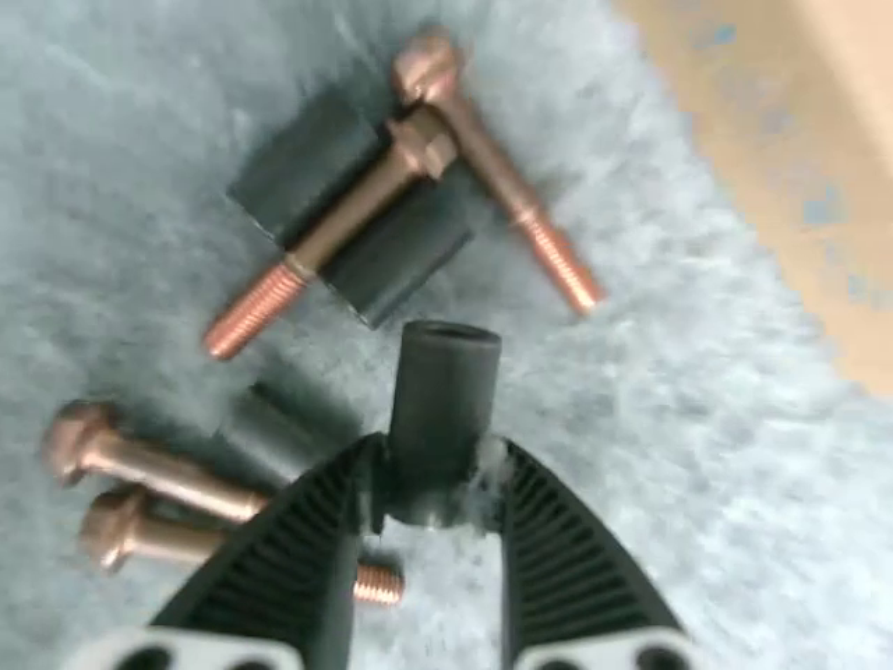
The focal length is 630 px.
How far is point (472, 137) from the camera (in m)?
0.144
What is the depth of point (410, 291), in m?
0.143
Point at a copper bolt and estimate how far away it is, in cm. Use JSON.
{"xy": [429, 63], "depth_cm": 13.8}
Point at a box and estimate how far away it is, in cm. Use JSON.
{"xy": [783, 83], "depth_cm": 13.2}
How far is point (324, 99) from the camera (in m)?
0.140
